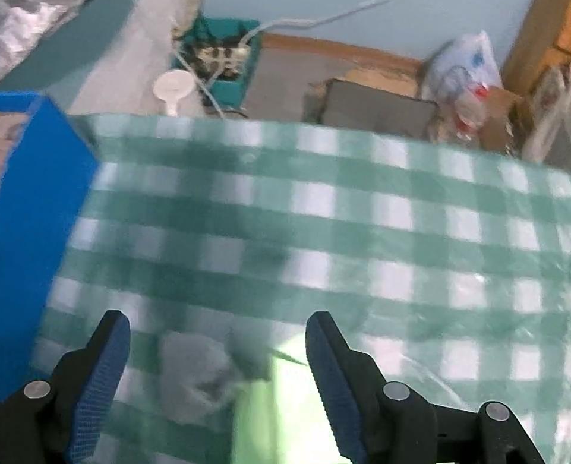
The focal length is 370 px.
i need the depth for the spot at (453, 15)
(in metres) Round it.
1.00 metres
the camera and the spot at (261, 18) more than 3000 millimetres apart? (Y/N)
N
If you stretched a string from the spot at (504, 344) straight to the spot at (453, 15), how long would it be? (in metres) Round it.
1.17 metres
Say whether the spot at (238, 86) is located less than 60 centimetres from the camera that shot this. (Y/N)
N
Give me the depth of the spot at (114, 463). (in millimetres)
221 millimetres
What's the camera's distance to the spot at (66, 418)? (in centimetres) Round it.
6 centimetres
